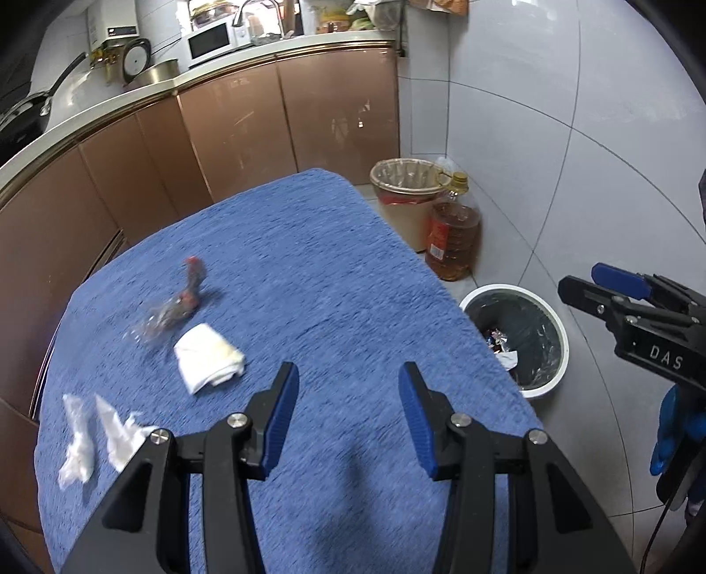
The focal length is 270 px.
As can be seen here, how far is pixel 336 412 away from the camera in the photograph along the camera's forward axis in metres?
0.18

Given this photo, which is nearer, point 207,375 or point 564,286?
point 564,286

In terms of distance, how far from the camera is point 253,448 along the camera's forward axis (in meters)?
0.07

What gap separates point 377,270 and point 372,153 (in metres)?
0.99

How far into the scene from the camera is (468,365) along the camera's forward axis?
19.4 centimetres

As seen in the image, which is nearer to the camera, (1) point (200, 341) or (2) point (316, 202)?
(1) point (200, 341)

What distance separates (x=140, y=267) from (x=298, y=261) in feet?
0.89

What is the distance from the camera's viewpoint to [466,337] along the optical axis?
21.0 cm

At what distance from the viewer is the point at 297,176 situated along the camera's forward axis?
1.410 ft

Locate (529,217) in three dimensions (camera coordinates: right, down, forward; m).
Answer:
(0.409, -0.178, 0.497)

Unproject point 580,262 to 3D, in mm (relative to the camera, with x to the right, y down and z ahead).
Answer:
(421, -61, 356)

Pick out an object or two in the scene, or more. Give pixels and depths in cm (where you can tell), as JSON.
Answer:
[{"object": "folded white tissue", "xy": [208, 356], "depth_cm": 20.5}, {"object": "crinkly clear wrapper", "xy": [174, 309]}, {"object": "round white bin", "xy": [554, 349], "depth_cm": 41.6}]

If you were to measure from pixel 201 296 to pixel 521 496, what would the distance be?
316 millimetres

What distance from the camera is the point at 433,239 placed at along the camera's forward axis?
79.5cm

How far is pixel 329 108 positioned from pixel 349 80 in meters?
0.15

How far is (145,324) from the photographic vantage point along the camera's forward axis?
22.6 centimetres

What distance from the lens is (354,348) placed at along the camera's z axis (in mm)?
216

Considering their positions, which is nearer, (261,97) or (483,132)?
(483,132)
